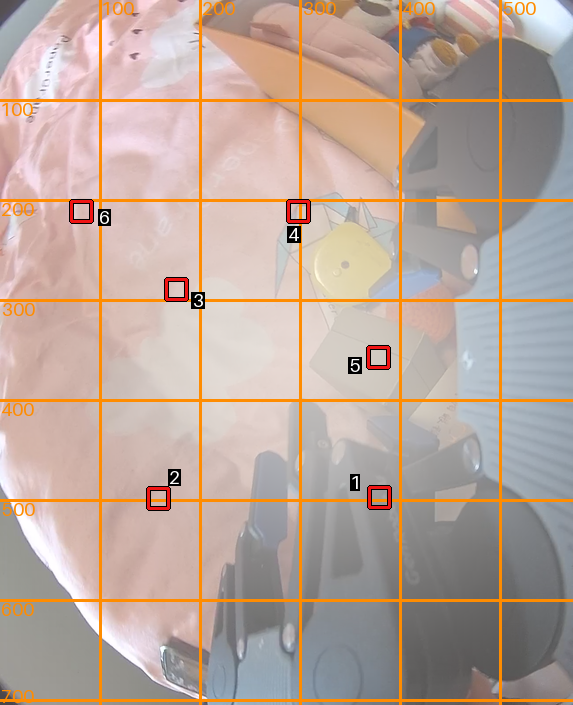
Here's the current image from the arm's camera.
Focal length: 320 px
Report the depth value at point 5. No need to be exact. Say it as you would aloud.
One hundred thirty-three millimetres.
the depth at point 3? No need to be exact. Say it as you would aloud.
Two hundred thirty-nine millimetres.
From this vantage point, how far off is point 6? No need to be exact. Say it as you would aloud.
Two hundred fifty-two millimetres.
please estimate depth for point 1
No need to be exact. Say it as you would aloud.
Seventy-seven millimetres.
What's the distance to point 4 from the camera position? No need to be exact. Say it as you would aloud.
Two hundred seventeen millimetres.
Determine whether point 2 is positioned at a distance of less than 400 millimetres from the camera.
Yes.
